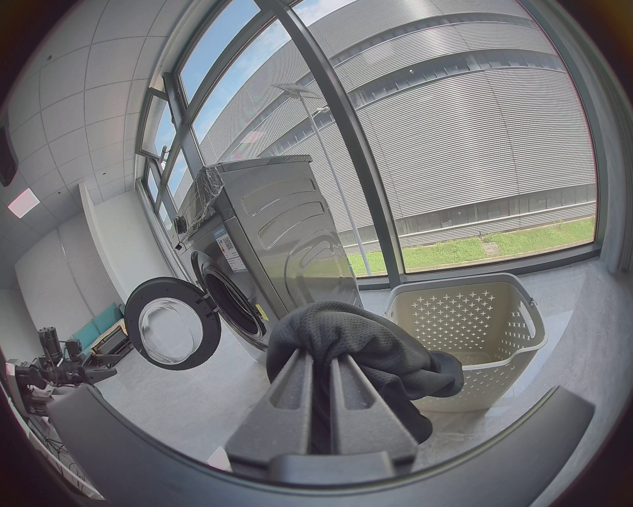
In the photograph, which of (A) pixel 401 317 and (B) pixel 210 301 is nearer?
(A) pixel 401 317

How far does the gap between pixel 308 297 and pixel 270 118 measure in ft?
3.798

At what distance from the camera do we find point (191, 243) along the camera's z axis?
47.2 centimetres

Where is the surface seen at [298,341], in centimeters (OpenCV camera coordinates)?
(-1.0, 4.7, 8.4)

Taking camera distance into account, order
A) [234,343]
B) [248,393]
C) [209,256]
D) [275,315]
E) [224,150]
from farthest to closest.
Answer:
1. [224,150]
2. [234,343]
3. [248,393]
4. [209,256]
5. [275,315]

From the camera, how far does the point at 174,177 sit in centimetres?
193.8

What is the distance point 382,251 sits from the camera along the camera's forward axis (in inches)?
33.72

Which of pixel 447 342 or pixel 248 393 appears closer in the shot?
pixel 447 342

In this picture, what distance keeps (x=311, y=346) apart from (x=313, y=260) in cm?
42.7

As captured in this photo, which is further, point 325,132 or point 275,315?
point 325,132

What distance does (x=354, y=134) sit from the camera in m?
0.657

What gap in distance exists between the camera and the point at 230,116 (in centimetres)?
107.6

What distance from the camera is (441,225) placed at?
782 mm

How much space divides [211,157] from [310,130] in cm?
116.6

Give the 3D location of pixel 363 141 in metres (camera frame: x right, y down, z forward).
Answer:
(0.226, -0.534, 0.720)

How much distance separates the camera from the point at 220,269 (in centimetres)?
45.5

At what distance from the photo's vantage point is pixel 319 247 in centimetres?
54.2

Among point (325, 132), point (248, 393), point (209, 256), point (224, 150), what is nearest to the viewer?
point (209, 256)

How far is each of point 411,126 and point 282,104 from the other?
30.32 inches

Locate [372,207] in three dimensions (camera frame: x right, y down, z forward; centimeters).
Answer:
(26.6, -21.5, 78.1)

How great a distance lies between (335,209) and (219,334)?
927mm

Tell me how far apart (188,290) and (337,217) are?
0.883m

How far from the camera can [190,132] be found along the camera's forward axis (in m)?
1.328
